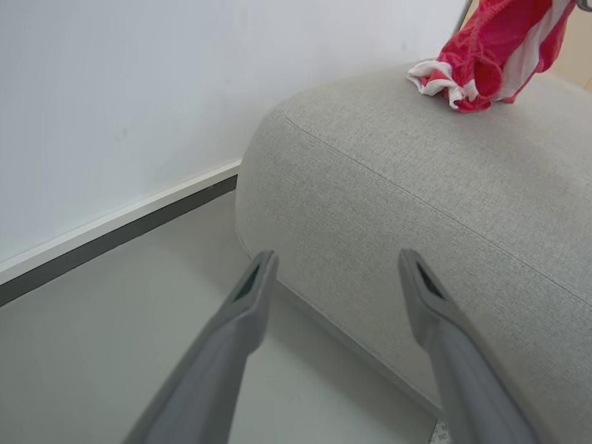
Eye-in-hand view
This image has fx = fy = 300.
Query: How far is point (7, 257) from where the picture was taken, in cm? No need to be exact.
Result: About 45 cm
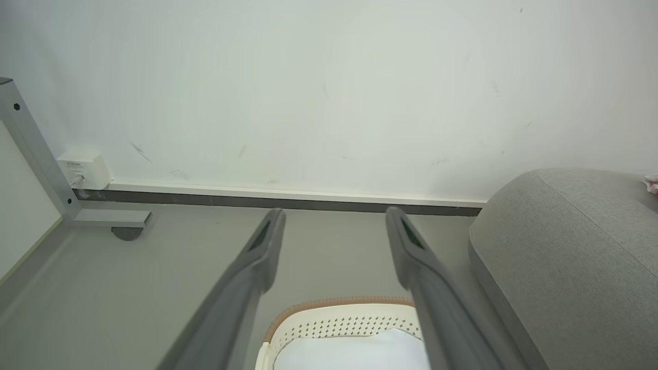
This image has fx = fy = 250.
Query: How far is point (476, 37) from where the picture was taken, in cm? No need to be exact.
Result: About 56 cm
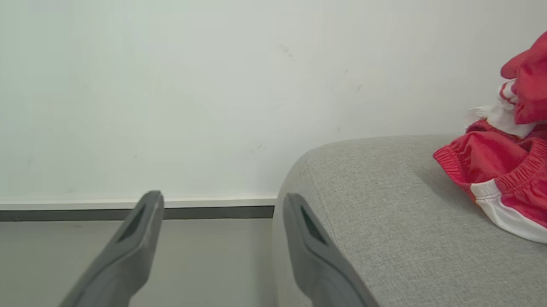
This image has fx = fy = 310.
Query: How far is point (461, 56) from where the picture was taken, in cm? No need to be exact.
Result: About 68 cm
